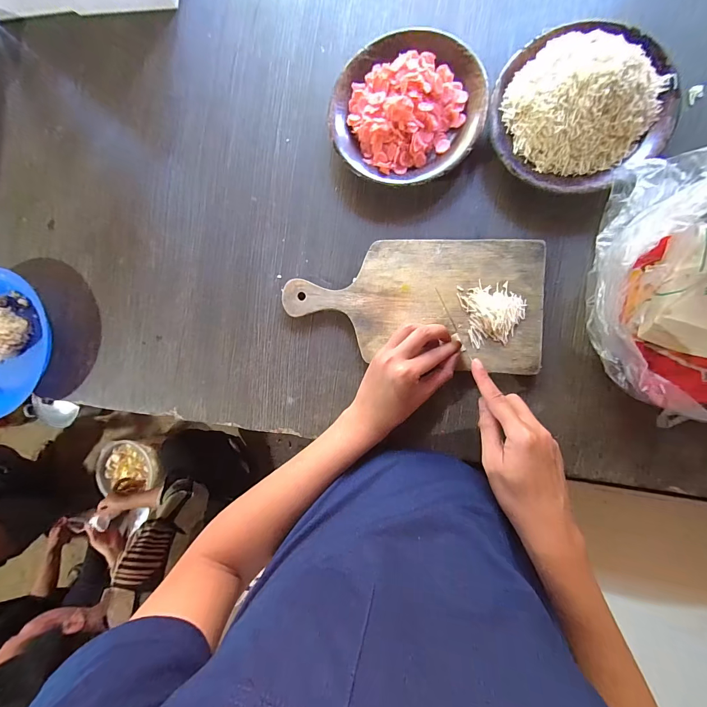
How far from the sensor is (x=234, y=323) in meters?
0.471

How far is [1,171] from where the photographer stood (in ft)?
1.822

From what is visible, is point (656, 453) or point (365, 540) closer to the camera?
point (365, 540)

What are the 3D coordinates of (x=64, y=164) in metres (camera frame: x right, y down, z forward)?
(-0.458, -0.300, 0.527)

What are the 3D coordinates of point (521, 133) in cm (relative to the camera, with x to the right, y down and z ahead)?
(19.4, -25.4, 38.3)

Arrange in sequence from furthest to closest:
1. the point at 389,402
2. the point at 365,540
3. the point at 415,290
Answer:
the point at 415,290 > the point at 389,402 > the point at 365,540

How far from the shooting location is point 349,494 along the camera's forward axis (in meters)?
0.347

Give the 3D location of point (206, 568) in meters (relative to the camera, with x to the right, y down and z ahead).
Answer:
(-0.153, 0.223, 0.345)

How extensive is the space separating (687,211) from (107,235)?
71.5cm

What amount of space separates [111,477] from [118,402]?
1184 mm

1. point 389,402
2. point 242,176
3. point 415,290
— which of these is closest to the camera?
point 389,402

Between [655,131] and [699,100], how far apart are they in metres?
0.067

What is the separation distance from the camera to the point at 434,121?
0.398 meters

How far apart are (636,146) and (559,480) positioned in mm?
373

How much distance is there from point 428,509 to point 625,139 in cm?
44.3

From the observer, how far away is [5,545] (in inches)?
56.91

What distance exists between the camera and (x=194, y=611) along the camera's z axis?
0.321 m

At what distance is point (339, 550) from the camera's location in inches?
10.50

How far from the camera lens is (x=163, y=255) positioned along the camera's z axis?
0.490m

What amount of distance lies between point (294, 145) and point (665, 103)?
1.412 ft

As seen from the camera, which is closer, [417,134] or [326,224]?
[417,134]

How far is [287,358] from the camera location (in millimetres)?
457

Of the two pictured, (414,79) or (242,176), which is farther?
(242,176)
